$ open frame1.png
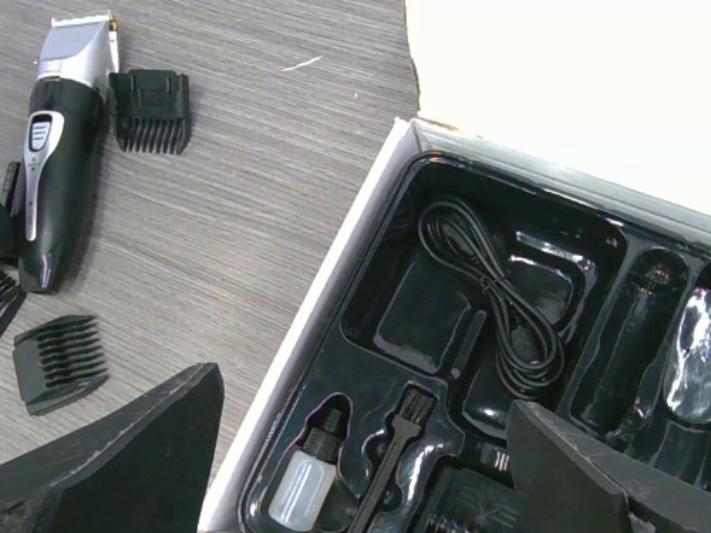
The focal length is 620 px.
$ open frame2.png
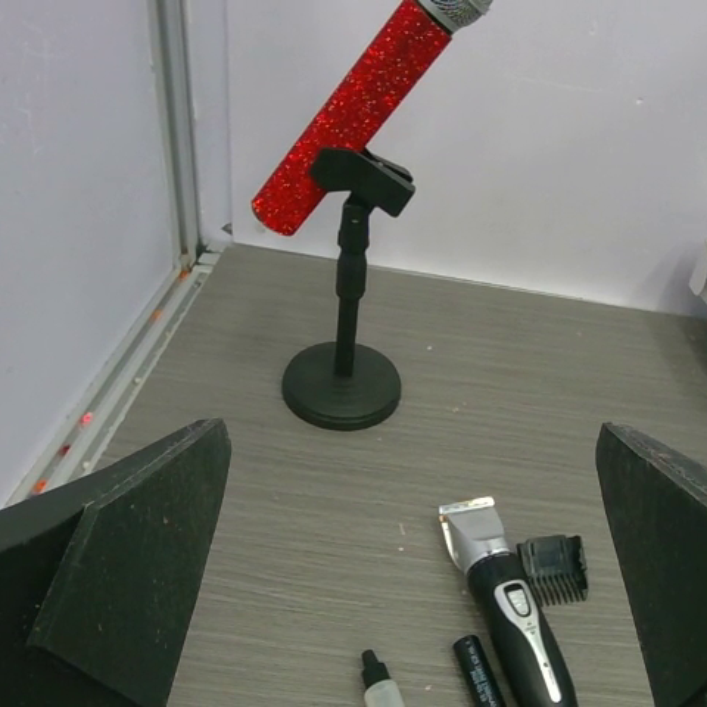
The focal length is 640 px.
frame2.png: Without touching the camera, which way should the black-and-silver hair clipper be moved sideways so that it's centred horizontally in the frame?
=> Left
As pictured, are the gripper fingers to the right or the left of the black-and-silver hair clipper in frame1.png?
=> Right
